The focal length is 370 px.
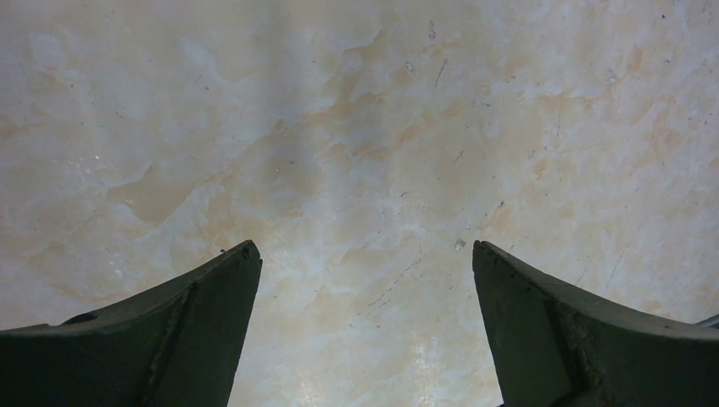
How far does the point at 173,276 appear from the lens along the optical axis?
211mm

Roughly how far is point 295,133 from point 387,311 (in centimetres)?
14.0

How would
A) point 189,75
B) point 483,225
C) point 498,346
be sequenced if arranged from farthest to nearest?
point 483,225, point 189,75, point 498,346

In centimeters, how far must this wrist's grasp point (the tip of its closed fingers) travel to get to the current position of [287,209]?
8.9

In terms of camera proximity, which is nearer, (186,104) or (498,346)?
(498,346)

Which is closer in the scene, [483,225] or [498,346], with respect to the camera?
[498,346]

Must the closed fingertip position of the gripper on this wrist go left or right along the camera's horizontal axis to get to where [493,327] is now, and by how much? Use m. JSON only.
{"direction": "right", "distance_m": 0.044}

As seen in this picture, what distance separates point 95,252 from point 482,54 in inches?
10.14

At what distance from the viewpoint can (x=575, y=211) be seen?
296 millimetres

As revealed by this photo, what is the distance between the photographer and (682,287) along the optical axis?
0.36 metres

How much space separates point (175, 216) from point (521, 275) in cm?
18.1

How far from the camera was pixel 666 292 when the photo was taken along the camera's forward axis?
1.175 feet

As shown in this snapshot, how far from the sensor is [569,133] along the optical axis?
275 millimetres

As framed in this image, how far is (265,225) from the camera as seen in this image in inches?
8.71

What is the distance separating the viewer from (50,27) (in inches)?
6.63

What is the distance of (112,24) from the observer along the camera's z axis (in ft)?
0.57

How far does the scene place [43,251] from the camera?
0.617ft

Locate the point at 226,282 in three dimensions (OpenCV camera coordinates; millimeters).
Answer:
(-43, 25, 113)

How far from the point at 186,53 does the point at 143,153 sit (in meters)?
0.06

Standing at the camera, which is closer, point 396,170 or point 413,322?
point 396,170

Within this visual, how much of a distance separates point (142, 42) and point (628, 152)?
1.149 feet

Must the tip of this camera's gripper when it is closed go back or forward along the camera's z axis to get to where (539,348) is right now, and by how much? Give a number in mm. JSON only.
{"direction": "back", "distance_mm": 58}

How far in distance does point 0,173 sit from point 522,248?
0.32 m

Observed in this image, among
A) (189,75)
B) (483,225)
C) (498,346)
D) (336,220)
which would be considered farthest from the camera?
(483,225)

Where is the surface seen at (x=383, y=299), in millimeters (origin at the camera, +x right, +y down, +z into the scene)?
(13, 68, 259)

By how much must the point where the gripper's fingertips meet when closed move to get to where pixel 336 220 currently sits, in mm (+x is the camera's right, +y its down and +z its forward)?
(-19, -9, 85)

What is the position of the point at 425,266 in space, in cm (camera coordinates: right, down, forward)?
(4.3, 4.5, 26.4)
